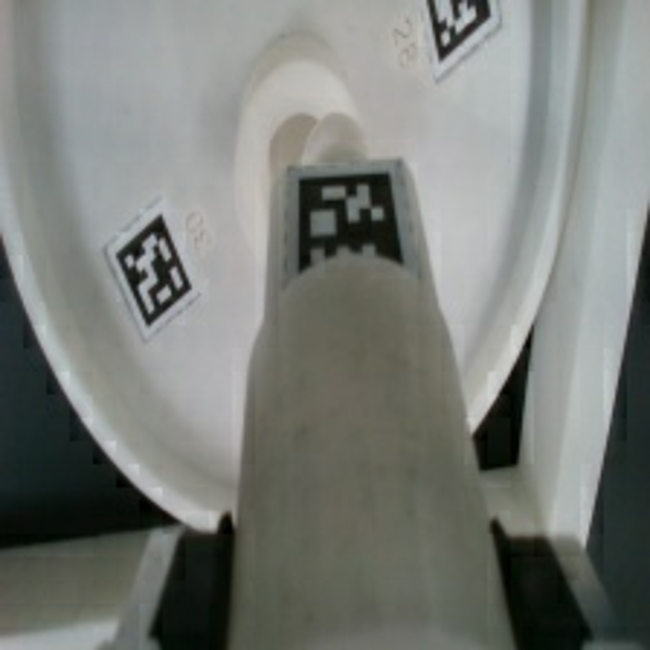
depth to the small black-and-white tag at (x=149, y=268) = 17.4 centimeters
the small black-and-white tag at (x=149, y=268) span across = 2.4 centimeters
